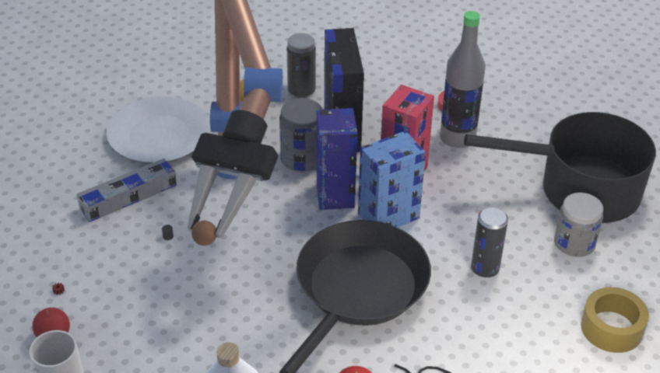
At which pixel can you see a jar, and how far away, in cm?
[301,64], 228.1 cm

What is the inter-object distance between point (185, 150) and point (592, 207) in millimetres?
811

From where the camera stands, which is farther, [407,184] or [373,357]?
[407,184]

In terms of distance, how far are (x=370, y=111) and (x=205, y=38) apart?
45.9 cm

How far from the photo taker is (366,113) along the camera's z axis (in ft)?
7.571

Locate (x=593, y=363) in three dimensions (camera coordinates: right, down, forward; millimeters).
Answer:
(444, 299, 1825)

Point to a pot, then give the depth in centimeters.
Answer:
(592, 155), 220.6 centimeters

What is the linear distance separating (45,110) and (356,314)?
0.863 m

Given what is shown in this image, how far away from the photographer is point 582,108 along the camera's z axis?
2.328 meters

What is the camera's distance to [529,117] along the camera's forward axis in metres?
2.303

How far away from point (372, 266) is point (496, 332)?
10.20 inches

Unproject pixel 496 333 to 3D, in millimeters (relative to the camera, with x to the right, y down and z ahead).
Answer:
(289, 255, 1870)

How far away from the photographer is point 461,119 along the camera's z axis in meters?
2.176

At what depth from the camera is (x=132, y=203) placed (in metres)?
2.096

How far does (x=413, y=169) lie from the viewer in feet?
6.469

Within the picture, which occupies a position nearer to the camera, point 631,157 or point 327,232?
point 327,232

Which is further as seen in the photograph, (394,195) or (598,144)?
(598,144)

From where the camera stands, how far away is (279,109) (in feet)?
7.594

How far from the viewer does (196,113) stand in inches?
89.71
